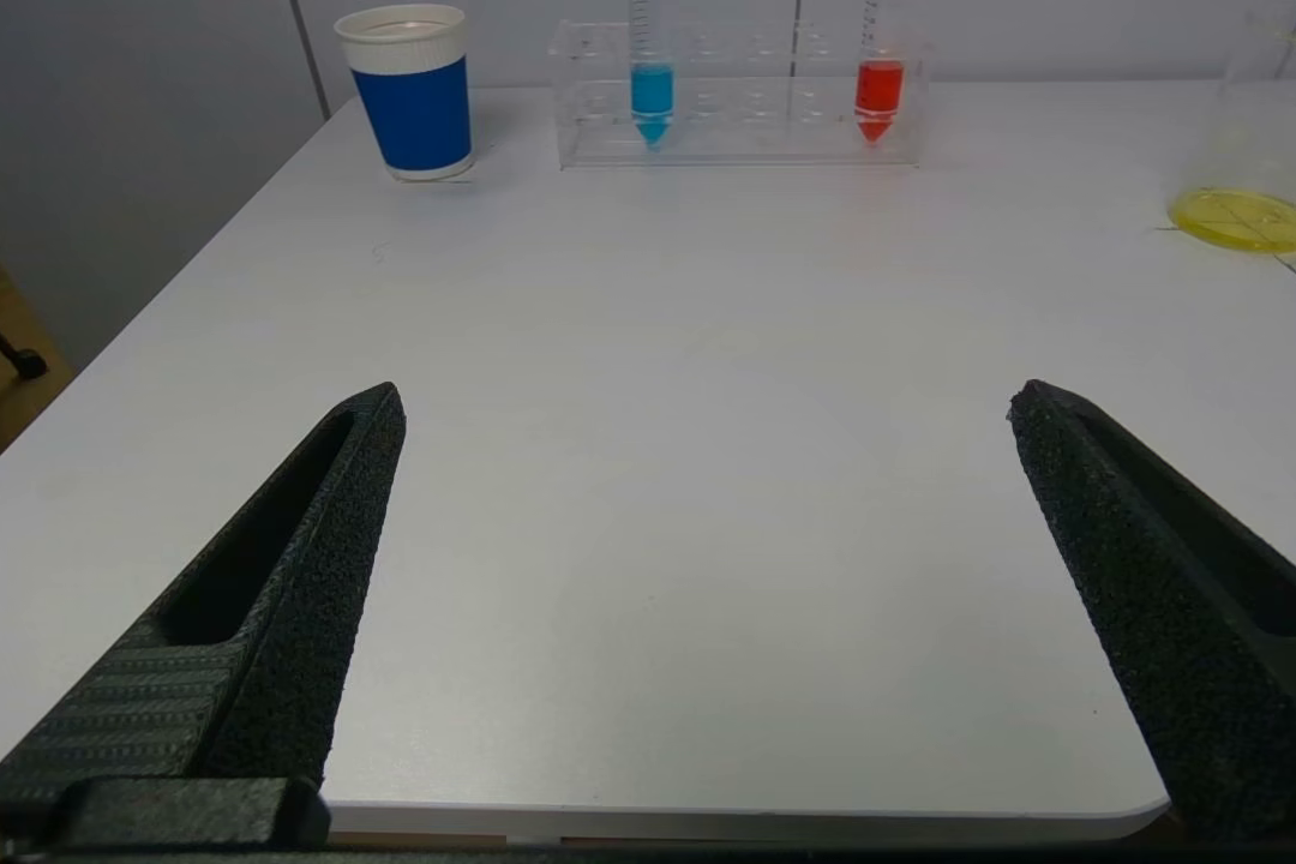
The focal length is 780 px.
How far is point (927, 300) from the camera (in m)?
0.389
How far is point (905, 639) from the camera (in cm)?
24.1
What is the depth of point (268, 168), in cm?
75.8
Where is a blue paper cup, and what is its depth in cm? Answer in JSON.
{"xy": [406, 40], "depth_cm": 45.0}
